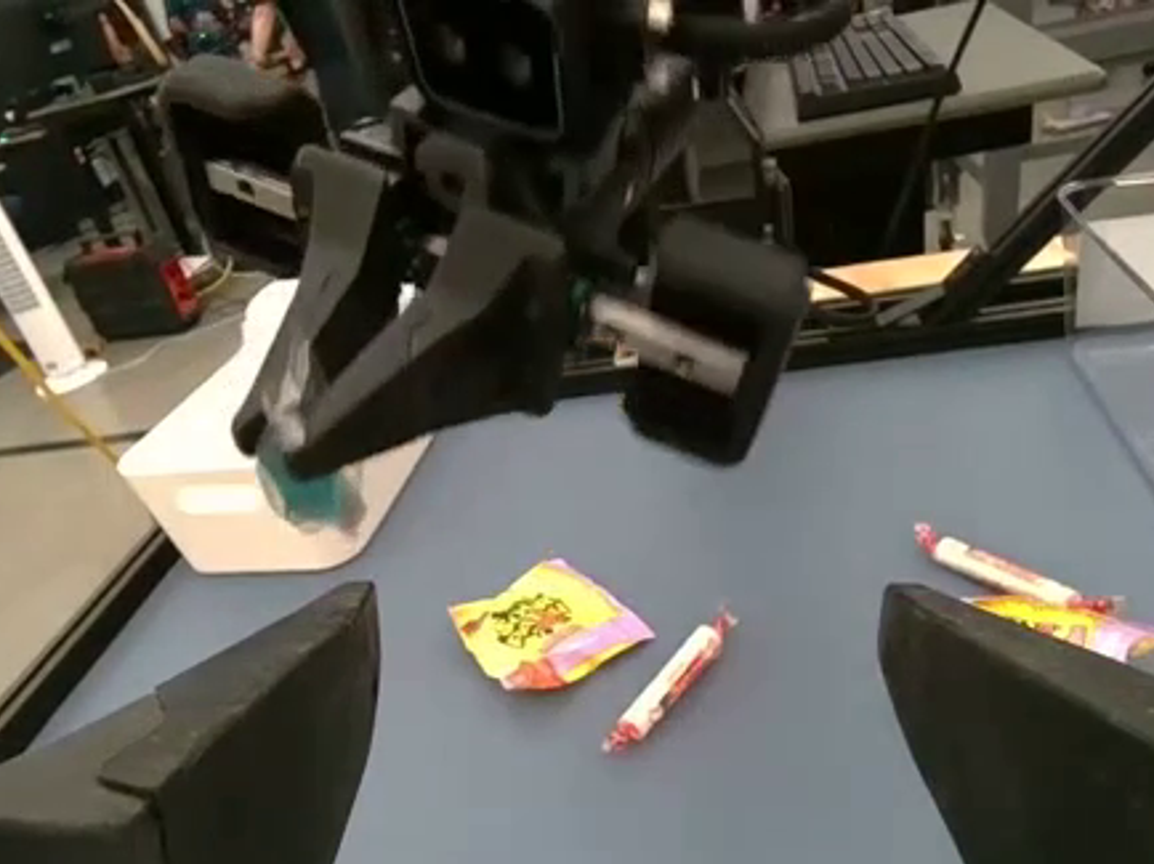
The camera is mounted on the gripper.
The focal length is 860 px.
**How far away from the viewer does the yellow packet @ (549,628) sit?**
From the lens, the yellow packet @ (549,628) is about 0.411 metres away.

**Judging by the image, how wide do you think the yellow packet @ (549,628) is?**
The yellow packet @ (549,628) is roughly 0.075 metres across.

